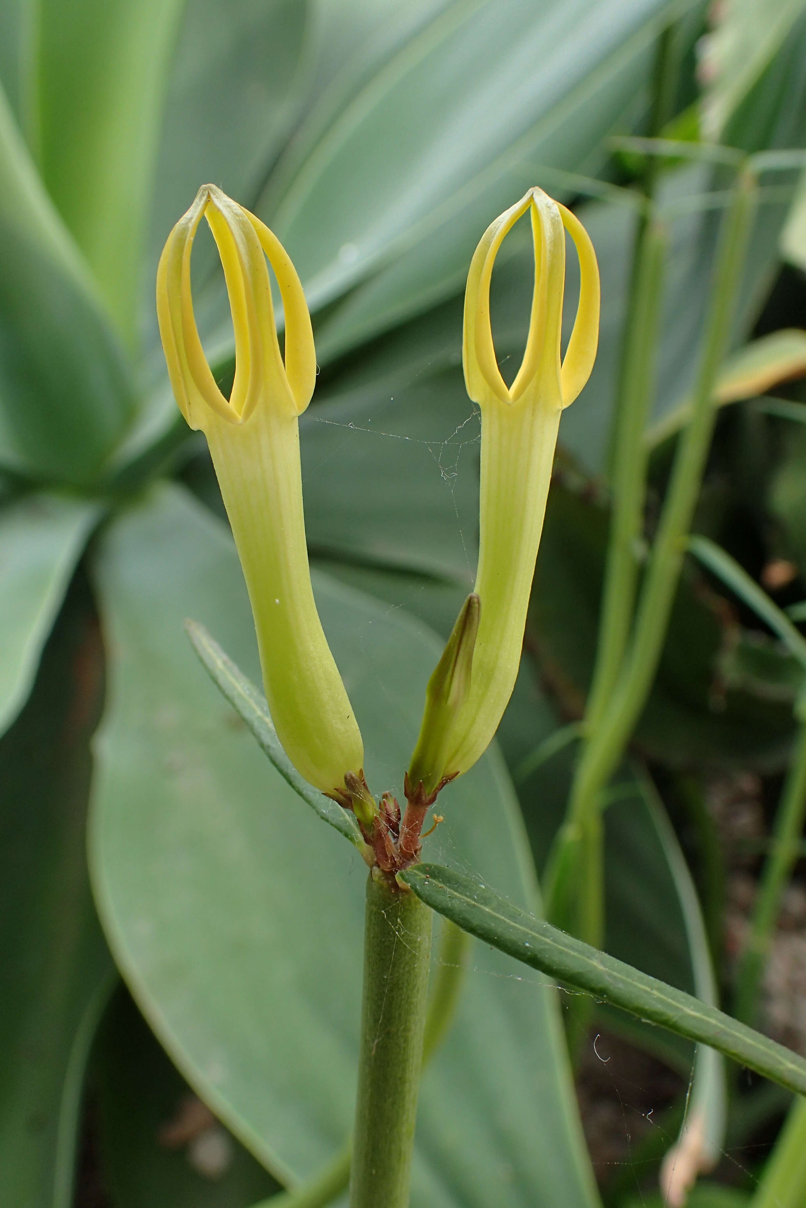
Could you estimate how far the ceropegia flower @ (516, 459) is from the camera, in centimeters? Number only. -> 13.1
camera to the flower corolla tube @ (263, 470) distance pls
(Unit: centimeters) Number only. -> 12.8
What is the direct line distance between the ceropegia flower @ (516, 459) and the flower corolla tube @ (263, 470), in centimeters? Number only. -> 2.5
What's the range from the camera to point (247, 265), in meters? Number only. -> 0.120
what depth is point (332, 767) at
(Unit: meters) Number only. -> 0.127
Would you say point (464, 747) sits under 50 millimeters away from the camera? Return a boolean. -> false
